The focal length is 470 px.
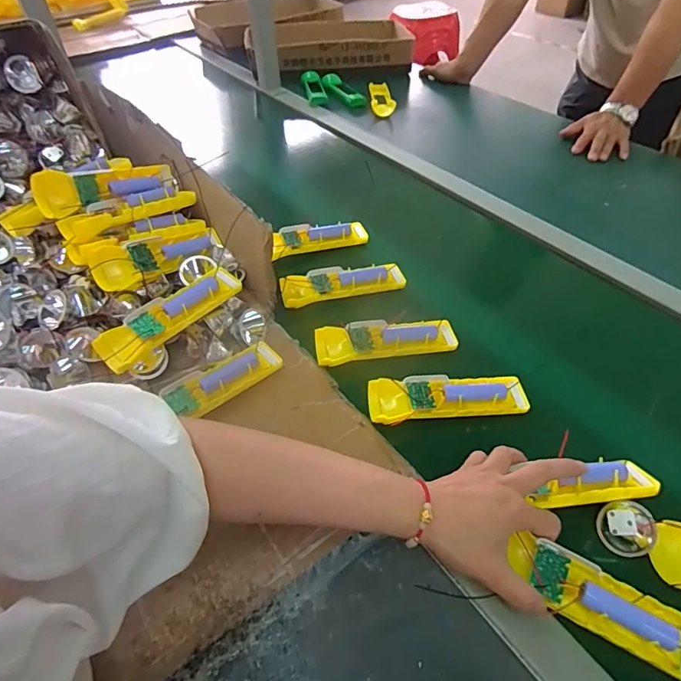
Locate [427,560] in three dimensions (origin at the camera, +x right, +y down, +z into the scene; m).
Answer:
(0.071, 0.179, 0.381)

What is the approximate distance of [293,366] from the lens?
51.1 centimetres

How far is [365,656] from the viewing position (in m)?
0.34

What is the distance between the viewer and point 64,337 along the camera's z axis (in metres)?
0.46

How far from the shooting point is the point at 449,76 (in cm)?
104.2

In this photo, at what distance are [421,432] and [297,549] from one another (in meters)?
0.18

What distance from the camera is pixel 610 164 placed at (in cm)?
79.1

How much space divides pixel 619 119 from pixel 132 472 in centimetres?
93.3

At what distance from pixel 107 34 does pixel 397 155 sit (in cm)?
88.2

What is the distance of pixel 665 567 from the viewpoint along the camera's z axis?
356mm

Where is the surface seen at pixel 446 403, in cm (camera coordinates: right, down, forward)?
(10.5, 6.2, 46.5)

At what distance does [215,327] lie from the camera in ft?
1.68

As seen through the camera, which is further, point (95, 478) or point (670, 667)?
point (670, 667)

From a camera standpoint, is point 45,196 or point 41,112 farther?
point 41,112

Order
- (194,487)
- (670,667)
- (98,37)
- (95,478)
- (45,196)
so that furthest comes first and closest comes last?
(98,37) → (45,196) → (670,667) → (194,487) → (95,478)

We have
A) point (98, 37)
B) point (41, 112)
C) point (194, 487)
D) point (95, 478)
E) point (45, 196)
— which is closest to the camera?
point (95, 478)

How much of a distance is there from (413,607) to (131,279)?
15.86 inches

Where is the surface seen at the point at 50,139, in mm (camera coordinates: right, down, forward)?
(-356, -246, 574)

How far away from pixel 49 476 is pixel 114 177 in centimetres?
40.5

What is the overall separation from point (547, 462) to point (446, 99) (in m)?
0.94

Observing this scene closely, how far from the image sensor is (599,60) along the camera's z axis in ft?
3.56

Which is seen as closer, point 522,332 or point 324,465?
point 324,465

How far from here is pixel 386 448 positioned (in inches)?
17.47
